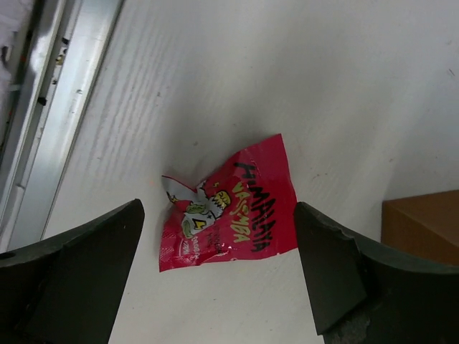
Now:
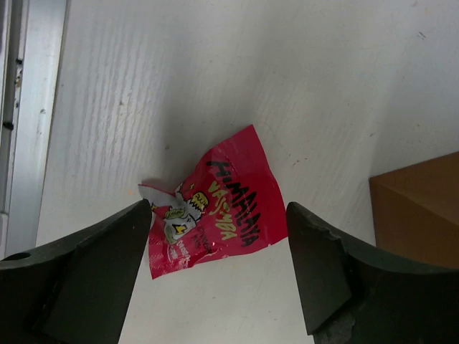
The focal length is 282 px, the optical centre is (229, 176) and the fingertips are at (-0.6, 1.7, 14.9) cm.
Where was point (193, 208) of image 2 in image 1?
[215, 206]
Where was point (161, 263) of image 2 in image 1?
[170, 257]
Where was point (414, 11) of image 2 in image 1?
[447, 49]
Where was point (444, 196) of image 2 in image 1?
[457, 226]
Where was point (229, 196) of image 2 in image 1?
[251, 199]
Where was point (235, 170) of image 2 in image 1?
[260, 174]
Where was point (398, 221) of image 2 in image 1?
[408, 245]
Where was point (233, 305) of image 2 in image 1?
[232, 310]
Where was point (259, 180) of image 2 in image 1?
[280, 188]
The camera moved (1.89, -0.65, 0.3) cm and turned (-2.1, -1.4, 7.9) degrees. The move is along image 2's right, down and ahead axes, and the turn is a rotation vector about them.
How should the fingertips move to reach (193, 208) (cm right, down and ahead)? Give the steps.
In image 1: (215, 206)
Lens distortion: small
Corrected for the turn = (215, 206) rotated by (2.1, 1.4, -7.9) degrees = (225, 197)
Shift in x = 225 − 193 = 32 px
Pixels from centre = 225 − 229 = -4 px
Depth = (focal length × move right − pixels from centre × move ahead) ÷ shift = (282 × 1.89 − (-4) × 0.3) ÷ 32 = (532.98 − (-1.2)) ÷ 32 = 534.18 ÷ 32 = 16.7 cm
Right of the camera = (x − centre x) × depth ÷ focal length = (193 − 229) × 16.7 ÷ 282 = -2.1 cm
Down from the camera = (y − centre y) × depth ÷ focal length = (208 − 176) × 16.7 ÷ 282 = 1.9 cm
From the fingertips = (right, down, depth) − fingertips = (-2.1, 1.9, 16.7) − (-0.6, 1.7, 14.9) = (-1.5, 0.2, 1.8) cm
Would the fingertips close on that exact spot? maybe
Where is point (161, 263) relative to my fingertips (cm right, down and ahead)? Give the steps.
In image 1: (170, 257)
Lens distortion: small
Corrected for the turn = (170, 257) rotated by (2.1, 1.4, -7.9) degrees = (188, 252)
Shift in x = 188 − 161 = 27 px
Pixels from centre = 188 − 229 = -41 px
Depth = (focal length × move right − pixels from centre × move ahead) ÷ shift = (282 × 1.89 − (-41) × 0.3) ÷ 27 = (532.98 − (-12.3)) ÷ 27 = 545.28 ÷ 27 = 20.2 cm
Right of the camera = (x − centre x) × depth ÷ focal length = (161 − 229) × 20.2 ÷ 282 = -4.9 cm
Down from the camera = (y − centre y) × depth ÷ focal length = (263 − 176) × 20.2 ÷ 282 = 6.2 cm
From the fingertips = (right, down, depth) − fingertips = (-4.9, 6.2, 20.2) − (-0.6, 1.7, 14.9) = (-4.3, 4.5, 5.3) cm
Would the fingertips close on that exact spot? no
